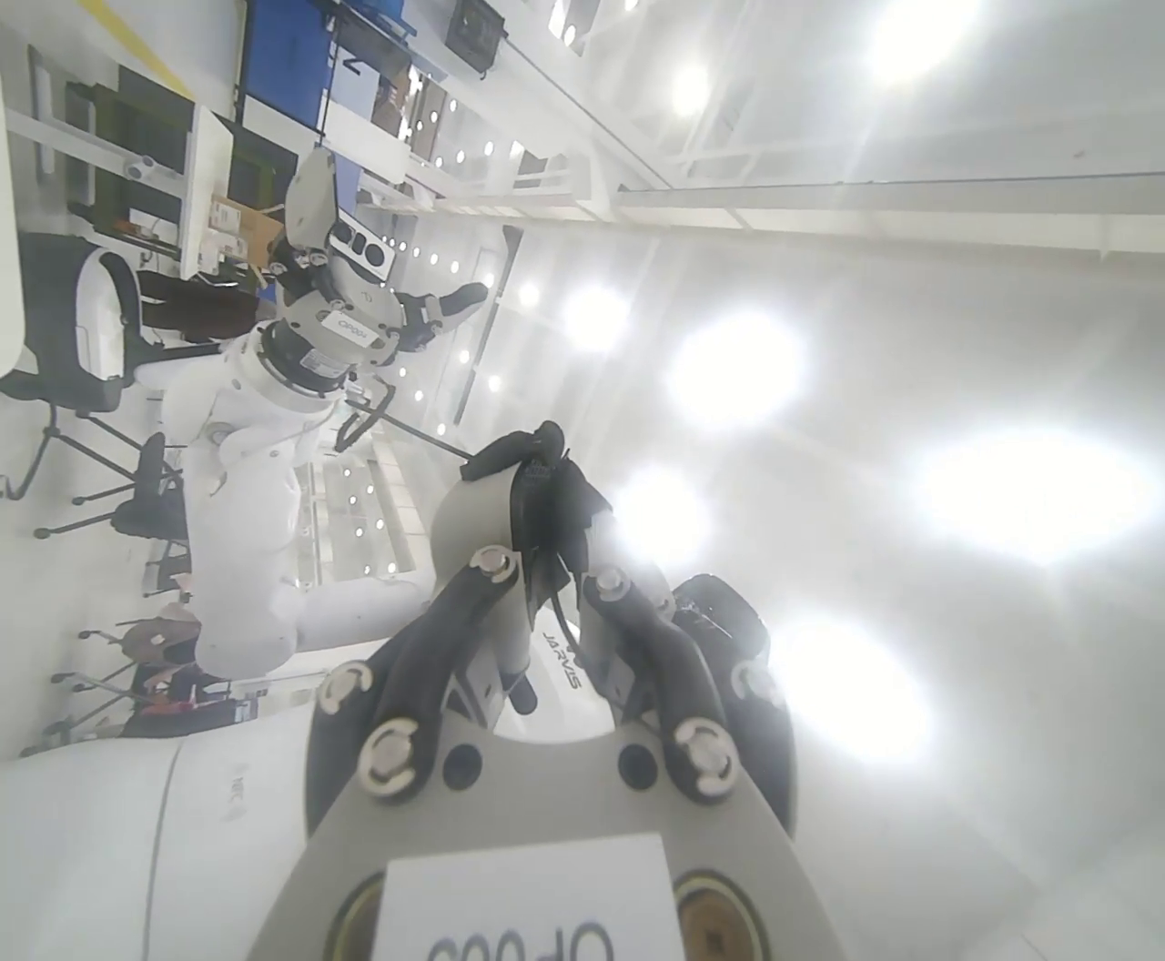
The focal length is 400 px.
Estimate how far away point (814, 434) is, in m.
3.073
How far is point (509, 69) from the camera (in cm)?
428.2
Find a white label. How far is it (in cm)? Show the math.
Location: (576, 899)
Edges: (383, 897), (673, 897)
Apparent span = 673 - 383 = 290 px
Actual span ≈ 3.4 cm
Distance = focal length × actual span / apparent span = 400 × 3.4 / 290 = 4.7 cm
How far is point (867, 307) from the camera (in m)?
2.970
